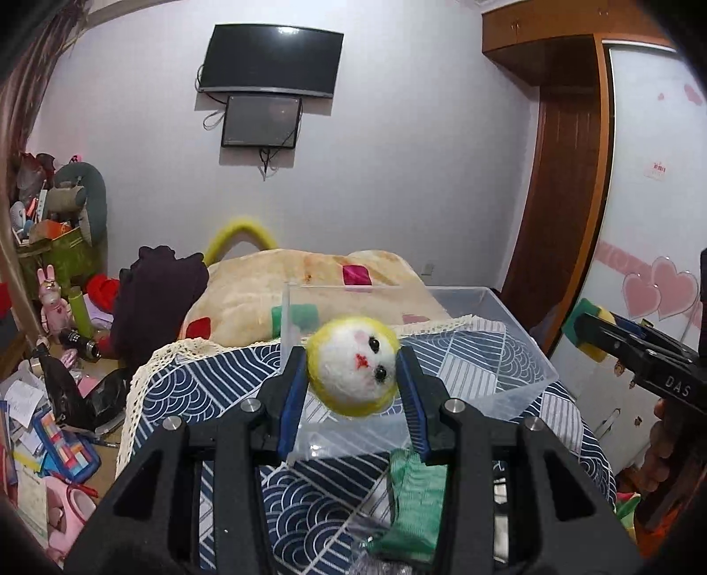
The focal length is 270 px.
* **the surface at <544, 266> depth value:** 1.763 m
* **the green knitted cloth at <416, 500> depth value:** 0.131 m
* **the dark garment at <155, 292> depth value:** 0.566 m
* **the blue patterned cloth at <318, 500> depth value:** 0.161 m
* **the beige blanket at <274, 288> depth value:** 0.667 m
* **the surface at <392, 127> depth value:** 1.422 m
